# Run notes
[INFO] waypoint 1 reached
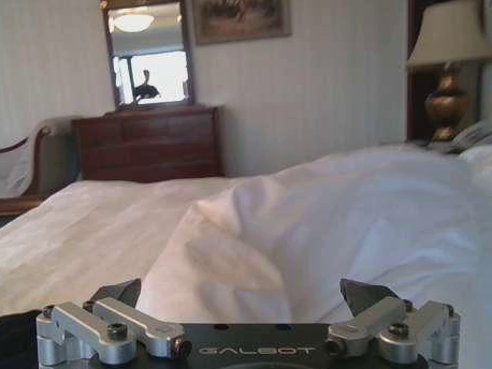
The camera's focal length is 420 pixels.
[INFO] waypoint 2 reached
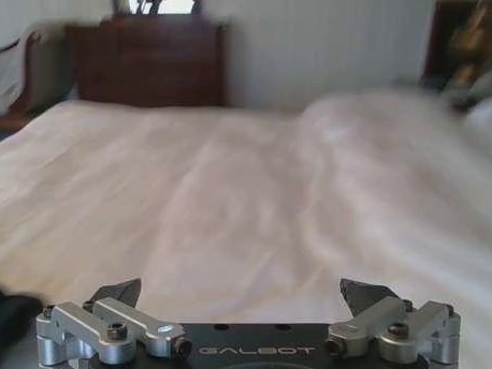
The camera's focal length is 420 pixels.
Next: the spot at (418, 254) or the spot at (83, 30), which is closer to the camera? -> the spot at (418, 254)
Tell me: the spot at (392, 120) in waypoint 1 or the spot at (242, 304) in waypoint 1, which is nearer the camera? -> the spot at (242, 304) in waypoint 1
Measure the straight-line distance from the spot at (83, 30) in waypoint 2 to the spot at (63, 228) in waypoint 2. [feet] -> 8.5 feet
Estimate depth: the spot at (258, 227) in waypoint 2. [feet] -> 2.7 feet
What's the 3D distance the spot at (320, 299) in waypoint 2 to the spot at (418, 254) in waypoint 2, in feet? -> 0.5 feet
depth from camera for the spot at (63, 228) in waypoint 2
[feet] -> 2.6 feet
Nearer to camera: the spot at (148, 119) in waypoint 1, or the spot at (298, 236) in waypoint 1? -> the spot at (298, 236) in waypoint 1
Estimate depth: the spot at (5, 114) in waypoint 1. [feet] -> 12.0 feet
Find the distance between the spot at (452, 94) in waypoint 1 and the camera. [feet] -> 7.6 feet
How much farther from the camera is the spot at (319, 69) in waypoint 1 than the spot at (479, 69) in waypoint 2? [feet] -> 4.6 feet
